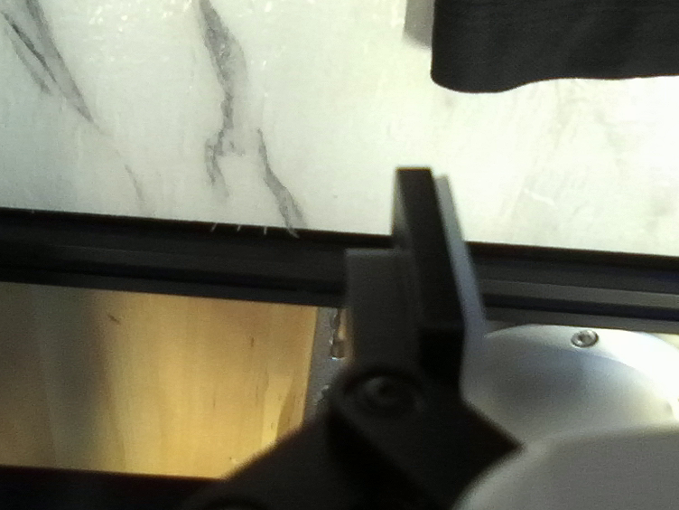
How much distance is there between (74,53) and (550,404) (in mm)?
193

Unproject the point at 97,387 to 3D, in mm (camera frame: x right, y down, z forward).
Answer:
(-97, 53, 399)

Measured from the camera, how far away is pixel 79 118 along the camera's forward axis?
29.5 cm

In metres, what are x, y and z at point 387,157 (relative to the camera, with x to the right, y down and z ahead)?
(0.015, -0.030, 0.306)

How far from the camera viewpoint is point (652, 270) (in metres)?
0.34

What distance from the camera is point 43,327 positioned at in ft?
1.23

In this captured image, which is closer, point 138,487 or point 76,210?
point 76,210

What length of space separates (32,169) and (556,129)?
0.16 m

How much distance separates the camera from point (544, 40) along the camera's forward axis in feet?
0.87

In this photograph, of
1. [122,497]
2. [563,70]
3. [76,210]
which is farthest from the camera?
[122,497]

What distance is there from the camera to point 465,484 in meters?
0.10

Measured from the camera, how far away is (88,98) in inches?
11.42

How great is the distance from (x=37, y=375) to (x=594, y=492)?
1.134 feet

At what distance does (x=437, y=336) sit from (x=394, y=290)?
20mm

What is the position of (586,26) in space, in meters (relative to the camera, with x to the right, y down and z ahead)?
(0.066, -0.061, 0.264)

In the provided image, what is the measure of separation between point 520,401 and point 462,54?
0.13m

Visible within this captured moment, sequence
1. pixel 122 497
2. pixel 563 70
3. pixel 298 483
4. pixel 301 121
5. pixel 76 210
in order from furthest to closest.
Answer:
pixel 122 497
pixel 76 210
pixel 301 121
pixel 563 70
pixel 298 483

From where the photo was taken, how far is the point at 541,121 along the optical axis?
0.30 m

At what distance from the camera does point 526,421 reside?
13.33 inches

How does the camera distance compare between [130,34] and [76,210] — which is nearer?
[130,34]

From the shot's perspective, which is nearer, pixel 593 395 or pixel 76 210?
pixel 76 210

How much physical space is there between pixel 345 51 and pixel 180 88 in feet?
0.16

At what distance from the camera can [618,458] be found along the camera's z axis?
81mm
